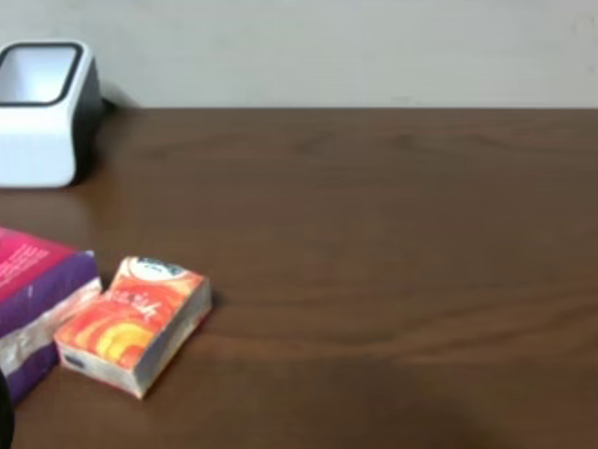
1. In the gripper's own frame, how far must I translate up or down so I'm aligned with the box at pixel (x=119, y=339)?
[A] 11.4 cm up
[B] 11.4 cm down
[B] 11.4 cm down
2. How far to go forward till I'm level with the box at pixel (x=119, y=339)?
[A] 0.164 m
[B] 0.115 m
[A] 0.164 m
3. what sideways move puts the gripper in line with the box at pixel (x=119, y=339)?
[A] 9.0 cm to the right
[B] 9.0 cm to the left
[B] 9.0 cm to the left
